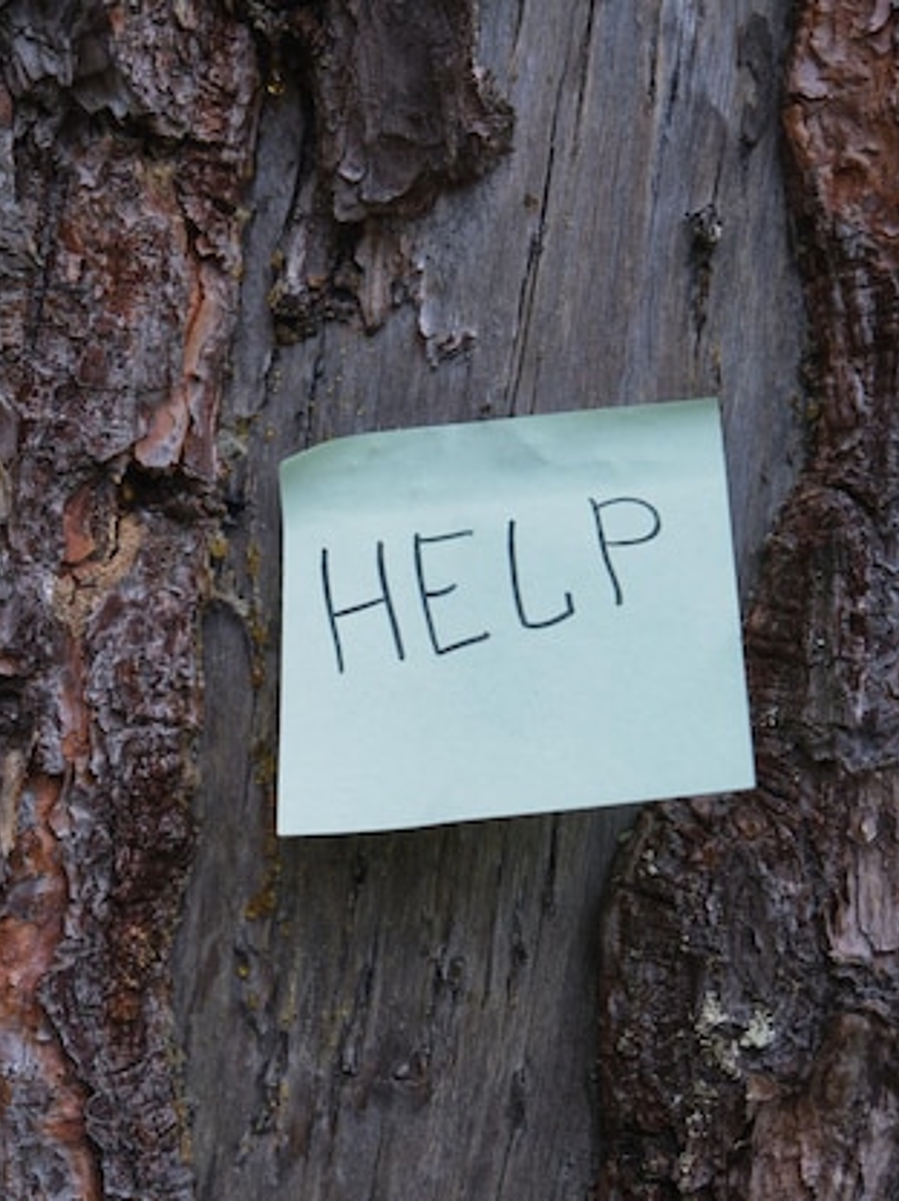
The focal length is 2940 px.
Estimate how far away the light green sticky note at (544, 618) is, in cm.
50.5
